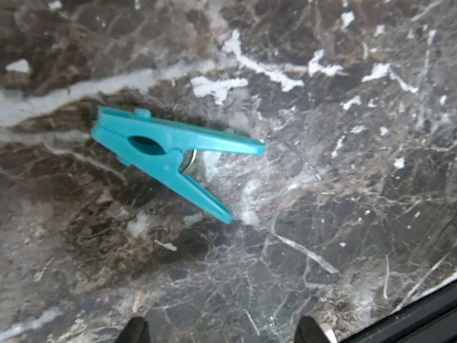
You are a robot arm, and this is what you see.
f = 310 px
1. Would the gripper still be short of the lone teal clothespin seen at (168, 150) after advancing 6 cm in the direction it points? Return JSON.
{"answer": false}
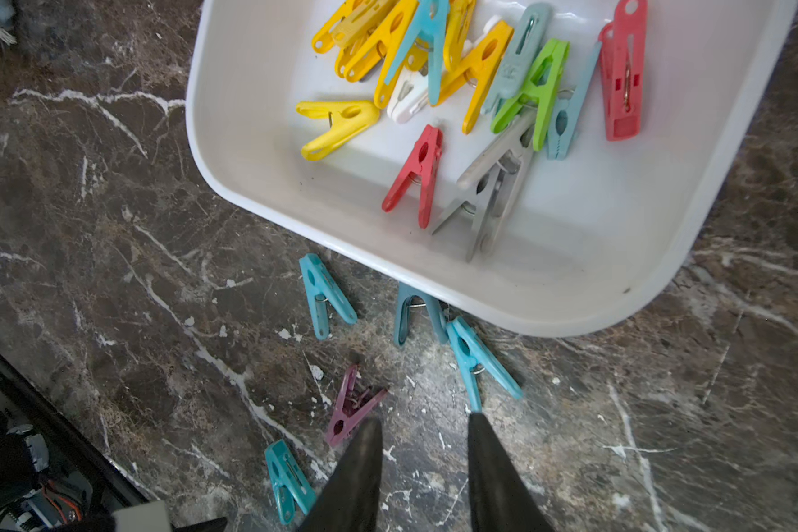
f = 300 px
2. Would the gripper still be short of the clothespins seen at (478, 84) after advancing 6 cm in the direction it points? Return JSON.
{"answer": true}
